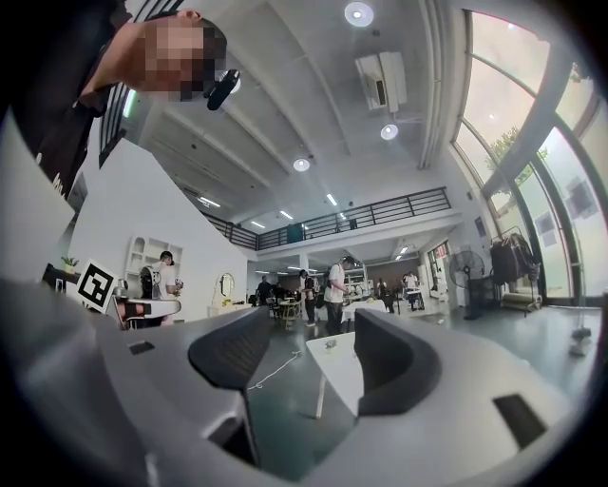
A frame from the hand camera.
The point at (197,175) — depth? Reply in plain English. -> The image puts the point at (197,175) at a depth of 6.07 metres.
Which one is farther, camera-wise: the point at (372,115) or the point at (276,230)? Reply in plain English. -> When the point at (372,115) and the point at (276,230) are compared by camera distance, the farther is the point at (276,230).
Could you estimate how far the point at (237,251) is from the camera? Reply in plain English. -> In this image, the depth of the point at (237,251) is roughly 3.93 metres.
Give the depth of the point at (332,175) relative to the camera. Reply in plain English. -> The estimated depth of the point at (332,175) from the camera is 5.85 metres.
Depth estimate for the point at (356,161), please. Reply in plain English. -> The point at (356,161) appears at a camera distance of 5.38 metres.
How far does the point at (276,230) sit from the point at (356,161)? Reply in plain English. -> The point at (276,230) lies at a distance from the point at (356,161) of about 4.69 metres.
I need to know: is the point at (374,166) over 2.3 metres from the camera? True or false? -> true
